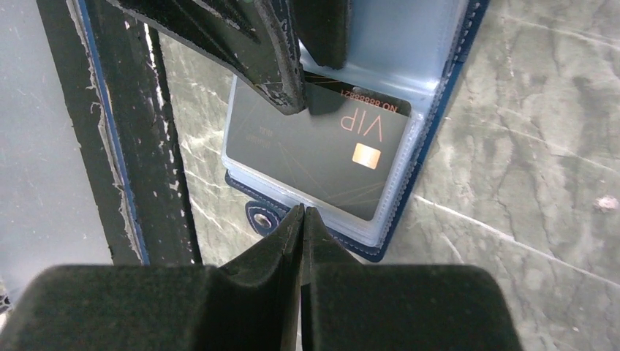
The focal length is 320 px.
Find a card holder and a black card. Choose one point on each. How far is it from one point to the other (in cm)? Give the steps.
Card holder: pixel (304, 157), depth ≈ 14.9 cm
Black card: pixel (324, 149), depth ≈ 14.3 cm
Difference in the image plane ≈ 1.0 cm
Depth difference = 14.9 − 14.3 = 0.6 cm
Distance = √(difference in the image plane² + depth difference²) = √(1.0² + 0.6²) = 1.2 cm
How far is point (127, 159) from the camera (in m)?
0.247
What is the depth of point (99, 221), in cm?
29.2
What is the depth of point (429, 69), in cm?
12.2
